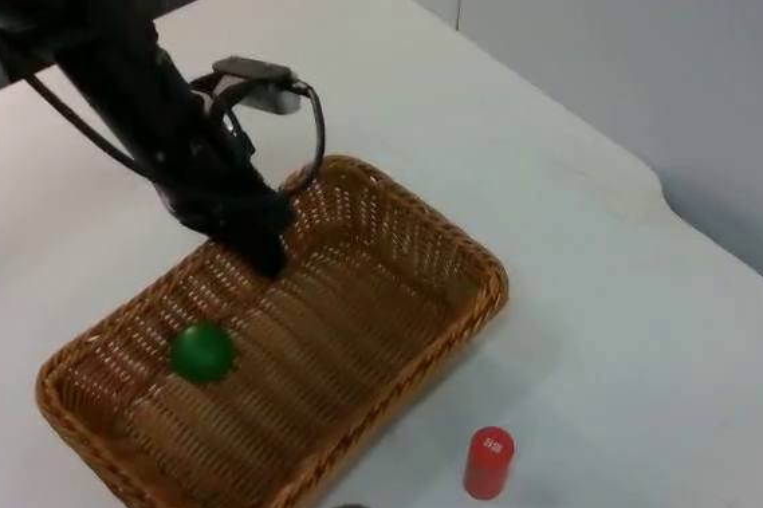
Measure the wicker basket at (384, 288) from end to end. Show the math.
Physical size ≈ 31.9 cm
Endpoints: (118, 496), (417, 197)
Apparent size = √((417 - 118)² + (496 - 197)²) = 423 px
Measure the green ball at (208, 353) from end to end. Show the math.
Physical size ≈ 4.5 cm
Endpoints: (170, 353), (233, 353)
Apparent size = 233 - 170 = 63 px
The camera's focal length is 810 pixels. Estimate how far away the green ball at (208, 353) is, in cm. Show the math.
Depth = focal length · physical size / apparent size = 810 · 4.5 / 63 = 57.9 cm
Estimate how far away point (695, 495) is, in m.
0.593
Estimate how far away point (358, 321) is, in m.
0.662
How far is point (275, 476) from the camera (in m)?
0.582
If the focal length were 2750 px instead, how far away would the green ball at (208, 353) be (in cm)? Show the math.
Depth = focal length · physical size / apparent size = 2750 · 4.5 / 63 = 196.4 cm
